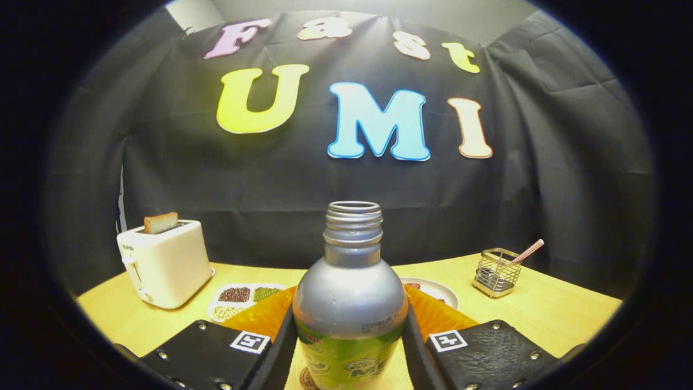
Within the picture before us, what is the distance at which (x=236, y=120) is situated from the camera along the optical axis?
0.562m

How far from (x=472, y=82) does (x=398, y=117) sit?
19.96 inches

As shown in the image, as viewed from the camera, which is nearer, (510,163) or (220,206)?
(220,206)

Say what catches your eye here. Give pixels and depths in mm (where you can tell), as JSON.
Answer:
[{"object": "small wire basket", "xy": [496, 274]}, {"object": "white toaster", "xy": [162, 263]}, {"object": "bottle", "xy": [350, 311], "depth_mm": 82}, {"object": "striped straw", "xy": [529, 251]}, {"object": "wooden bench", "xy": [550, 304]}, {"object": "divided tray", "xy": [242, 297], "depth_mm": 345}]

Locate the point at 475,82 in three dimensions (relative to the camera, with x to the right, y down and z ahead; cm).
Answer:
(58.8, -61.1, 69.1)

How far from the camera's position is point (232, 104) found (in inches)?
21.99

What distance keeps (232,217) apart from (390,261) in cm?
51.9

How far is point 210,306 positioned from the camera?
0.271 metres

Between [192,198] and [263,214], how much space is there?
10.44 inches

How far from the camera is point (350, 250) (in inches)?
3.75

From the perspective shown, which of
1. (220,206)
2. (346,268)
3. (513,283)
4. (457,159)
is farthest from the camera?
(457,159)

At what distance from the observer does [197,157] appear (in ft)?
1.800

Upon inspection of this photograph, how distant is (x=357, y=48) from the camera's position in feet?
2.023

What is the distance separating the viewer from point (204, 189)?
0.554 meters

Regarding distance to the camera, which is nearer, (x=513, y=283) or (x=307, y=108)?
(x=513, y=283)

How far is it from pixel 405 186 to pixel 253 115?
1.774ft

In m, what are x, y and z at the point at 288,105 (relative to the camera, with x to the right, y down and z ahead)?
(-0.182, -0.325, 0.583)

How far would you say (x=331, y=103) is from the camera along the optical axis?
1.974 feet
